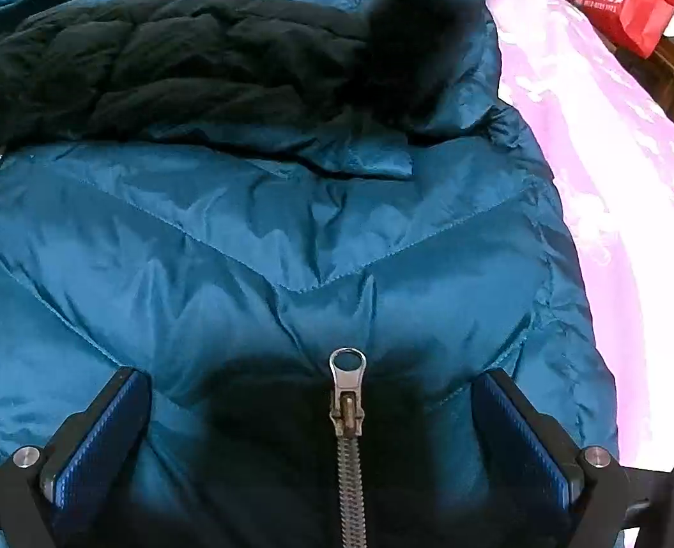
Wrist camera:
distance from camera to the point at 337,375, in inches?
4.4in
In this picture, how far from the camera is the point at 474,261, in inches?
5.2in
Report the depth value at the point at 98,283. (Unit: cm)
10.8cm
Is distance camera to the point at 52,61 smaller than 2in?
No
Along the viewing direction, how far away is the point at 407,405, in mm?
110mm
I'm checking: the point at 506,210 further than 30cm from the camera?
No
